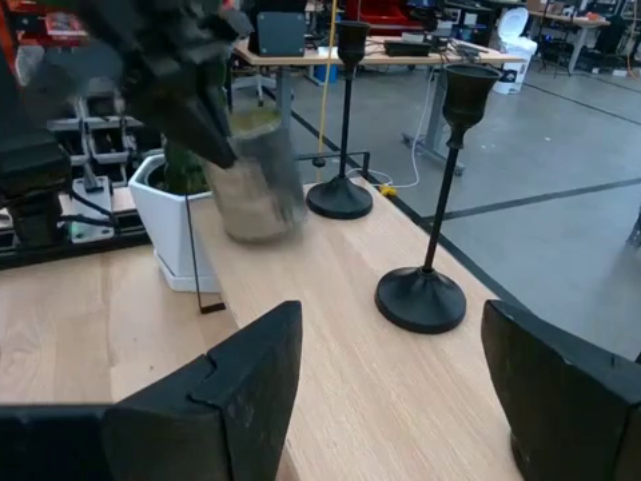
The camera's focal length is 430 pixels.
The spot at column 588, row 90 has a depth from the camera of 499.9 cm.
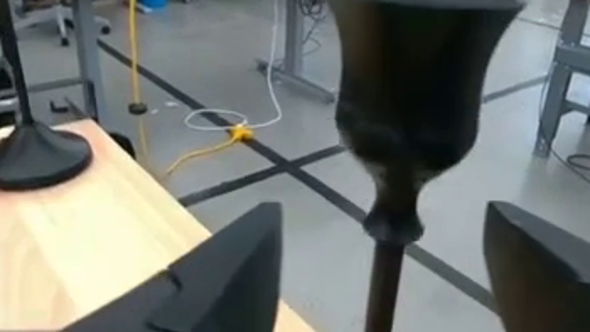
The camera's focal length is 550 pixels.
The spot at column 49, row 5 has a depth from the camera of 378.7 cm.
